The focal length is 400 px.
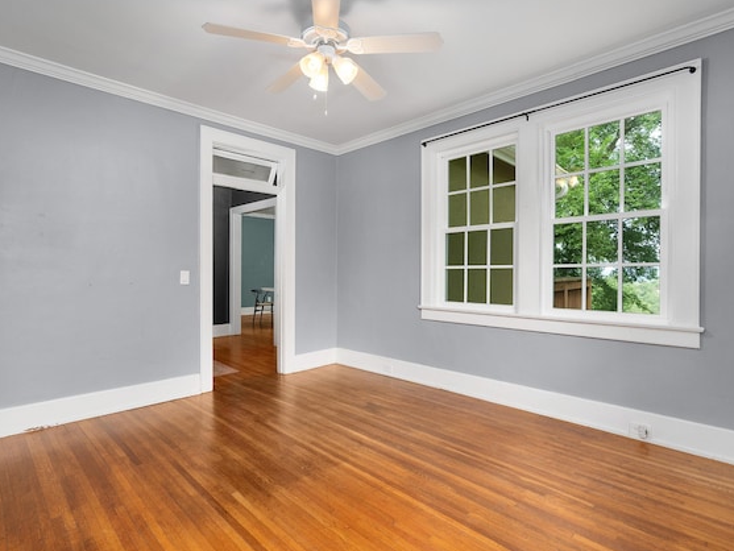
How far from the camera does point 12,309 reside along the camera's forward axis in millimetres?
3012

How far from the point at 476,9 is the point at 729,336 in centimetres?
263

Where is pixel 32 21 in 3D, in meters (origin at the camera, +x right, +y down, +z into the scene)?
(-2.20, -1.66, 2.61)

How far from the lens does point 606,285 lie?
3133 mm

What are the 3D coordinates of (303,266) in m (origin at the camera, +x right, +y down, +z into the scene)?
(-0.79, -0.11, 4.92)

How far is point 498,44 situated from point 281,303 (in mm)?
3424

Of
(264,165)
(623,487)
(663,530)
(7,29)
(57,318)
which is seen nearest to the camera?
(663,530)

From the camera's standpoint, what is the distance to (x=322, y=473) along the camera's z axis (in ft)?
7.87

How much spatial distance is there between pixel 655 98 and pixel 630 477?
2565mm

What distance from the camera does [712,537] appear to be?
5.96ft

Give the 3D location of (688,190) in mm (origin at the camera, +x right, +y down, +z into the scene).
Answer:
(2168, -573, 2648)

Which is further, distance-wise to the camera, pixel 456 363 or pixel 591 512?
pixel 456 363

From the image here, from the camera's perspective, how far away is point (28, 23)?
262 centimetres

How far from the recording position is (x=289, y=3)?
94.3 inches

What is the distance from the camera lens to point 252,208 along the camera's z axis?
21.3 ft

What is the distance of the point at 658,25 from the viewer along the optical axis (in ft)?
8.62

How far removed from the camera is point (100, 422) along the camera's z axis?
10.6 feet

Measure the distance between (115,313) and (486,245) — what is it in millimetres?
3488

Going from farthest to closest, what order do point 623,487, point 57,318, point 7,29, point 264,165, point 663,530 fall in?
point 264,165 > point 57,318 > point 7,29 > point 623,487 > point 663,530

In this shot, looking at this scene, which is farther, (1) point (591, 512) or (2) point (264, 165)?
(2) point (264, 165)

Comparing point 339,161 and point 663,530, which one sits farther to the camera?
point 339,161

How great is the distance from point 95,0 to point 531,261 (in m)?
3.59

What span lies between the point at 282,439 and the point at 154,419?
3.96ft
